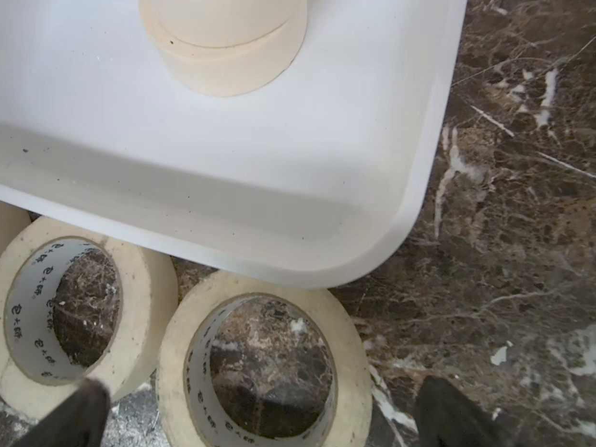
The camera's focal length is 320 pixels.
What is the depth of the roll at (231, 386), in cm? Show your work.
Real size ≈ 11.0 cm
Opposite edges: (157, 386), (369, 386)
Size in the image = 369 - 157 = 212 px
Distance from the camera = focal length * real size / size in the image = 320 * 11.0 / 212 = 16.6 cm
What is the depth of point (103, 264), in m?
0.234
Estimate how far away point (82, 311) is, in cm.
23.0
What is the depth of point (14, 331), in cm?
20.2
